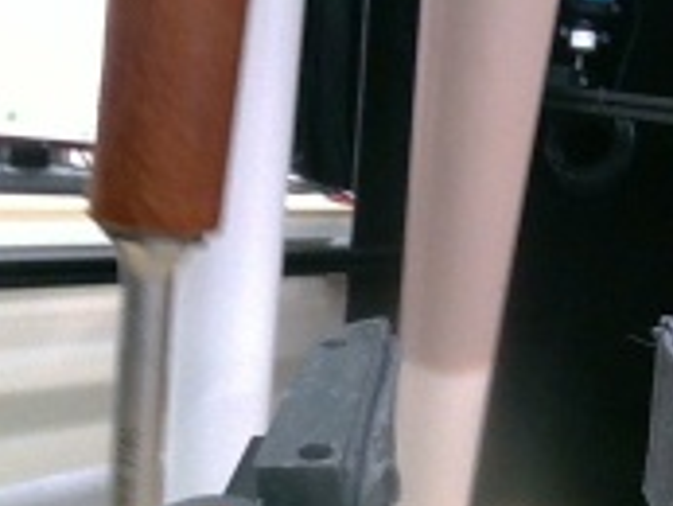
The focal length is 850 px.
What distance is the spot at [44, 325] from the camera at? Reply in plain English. Seen from the camera, the spot at [44, 325] lies at a depth of 1477 millimeters.
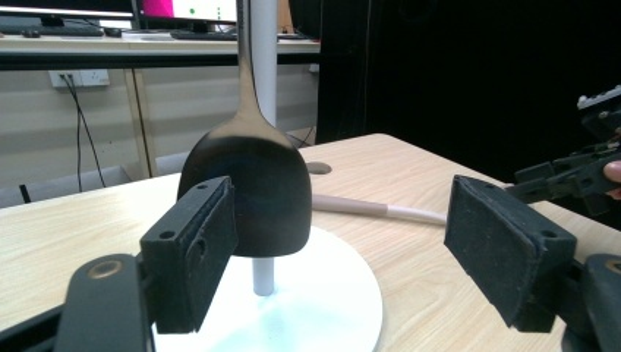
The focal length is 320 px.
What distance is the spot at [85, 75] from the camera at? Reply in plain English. Seen from the camera, the spot at [85, 75] lies at a depth of 1131 millimeters.
